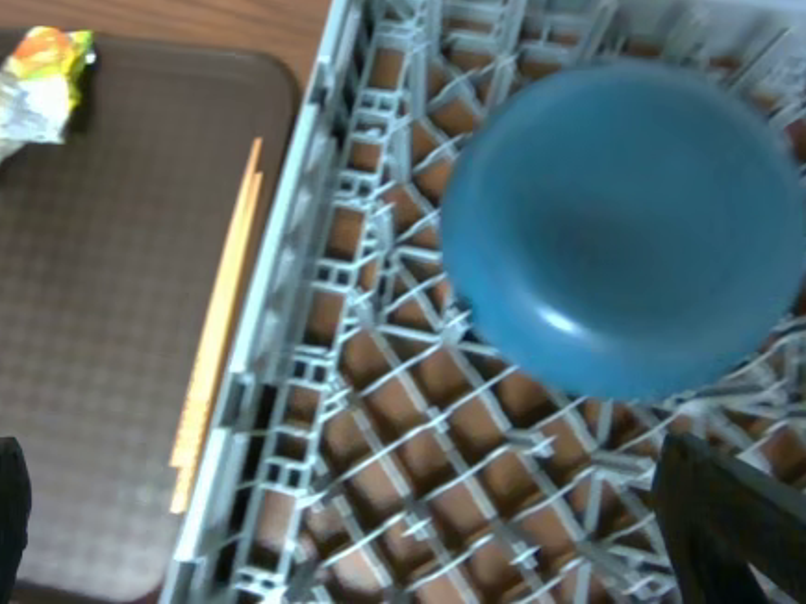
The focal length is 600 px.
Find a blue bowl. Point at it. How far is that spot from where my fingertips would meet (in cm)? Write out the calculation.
Where the fingertips would meet: at (346, 488), depth: about 9.5 cm
Blue bowl: at (627, 217), depth: about 30.3 cm
Ahead = object depth - fingertip depth = 30.3 - 9.5 = 20.8 cm
Right of the fingertips: about 14.1 cm
Down from the fingertips: about -6.0 cm
Total distance = sqrt(ahead^2 + right^2 + down^2) = sqrt(20.8^2 + 14.1^2 + (-6.0)^2) = 25.8 cm
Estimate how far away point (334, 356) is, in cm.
39.7
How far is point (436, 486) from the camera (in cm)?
37.9
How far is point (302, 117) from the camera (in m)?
0.353
